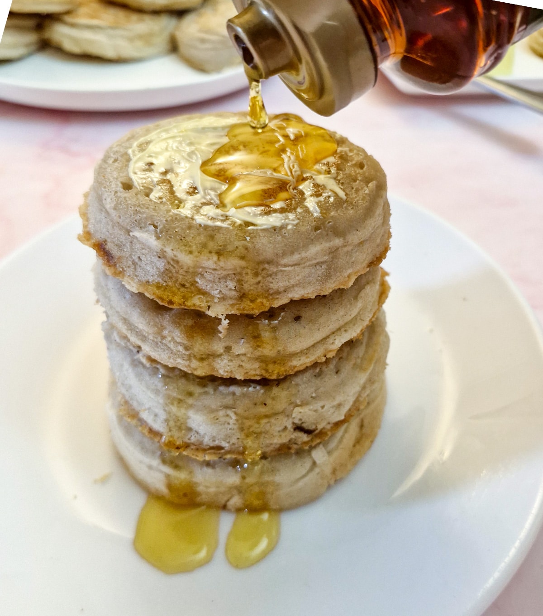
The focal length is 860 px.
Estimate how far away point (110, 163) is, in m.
0.26
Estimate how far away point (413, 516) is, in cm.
27.3
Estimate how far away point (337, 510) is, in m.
0.28
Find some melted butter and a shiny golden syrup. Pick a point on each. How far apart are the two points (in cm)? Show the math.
Melted butter: at (250, 175), depth ≈ 25.2 cm
Shiny golden syrup: at (267, 160), depth ≈ 25.7 cm
Offset in the image plane ≈ 0.7 cm
Depth offset = 25.7 − 25.2 = 0.5 cm
Distance = √(offset in the image plane² + depth offset²) = √(0.7² + 0.5²) = 0.9 cm
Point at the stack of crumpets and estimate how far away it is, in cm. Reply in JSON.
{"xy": [240, 306], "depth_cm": 24.0}
